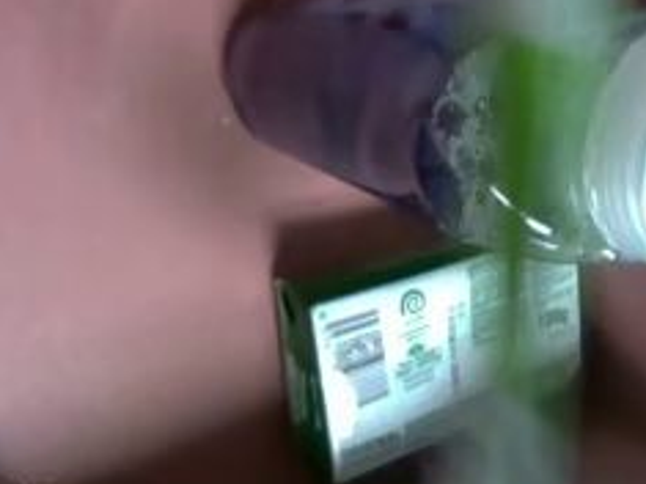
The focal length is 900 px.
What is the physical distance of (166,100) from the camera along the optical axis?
0.221m

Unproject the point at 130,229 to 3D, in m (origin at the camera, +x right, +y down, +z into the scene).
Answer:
(-0.044, -0.003, 0.226)

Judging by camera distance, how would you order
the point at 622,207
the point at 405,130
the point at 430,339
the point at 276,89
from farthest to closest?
the point at 430,339 > the point at 276,89 > the point at 405,130 > the point at 622,207

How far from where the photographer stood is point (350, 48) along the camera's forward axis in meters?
0.182

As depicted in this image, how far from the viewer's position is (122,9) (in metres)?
0.212

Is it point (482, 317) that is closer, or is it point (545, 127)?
point (545, 127)

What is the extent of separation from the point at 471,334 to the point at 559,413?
5.0 cm

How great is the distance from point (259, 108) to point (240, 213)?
0.107 feet

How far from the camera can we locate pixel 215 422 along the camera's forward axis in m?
0.249

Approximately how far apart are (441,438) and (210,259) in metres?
0.081

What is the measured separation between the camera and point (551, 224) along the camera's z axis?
0.145m

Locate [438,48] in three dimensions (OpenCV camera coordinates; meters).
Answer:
(0.021, -0.034, 0.159)

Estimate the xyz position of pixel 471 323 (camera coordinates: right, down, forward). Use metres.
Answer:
(0.041, 0.022, 0.243)

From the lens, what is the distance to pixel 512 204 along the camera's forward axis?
0.146 meters

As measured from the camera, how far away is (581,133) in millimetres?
140

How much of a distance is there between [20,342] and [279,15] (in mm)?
95

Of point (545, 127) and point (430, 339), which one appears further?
point (430, 339)

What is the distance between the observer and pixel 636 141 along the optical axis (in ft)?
0.437

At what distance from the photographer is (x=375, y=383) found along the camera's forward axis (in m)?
0.238

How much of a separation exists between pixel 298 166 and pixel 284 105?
3.9cm

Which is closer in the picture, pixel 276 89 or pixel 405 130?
pixel 405 130

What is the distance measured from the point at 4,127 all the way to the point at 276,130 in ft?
0.184

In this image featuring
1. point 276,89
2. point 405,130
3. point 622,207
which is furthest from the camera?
point 276,89
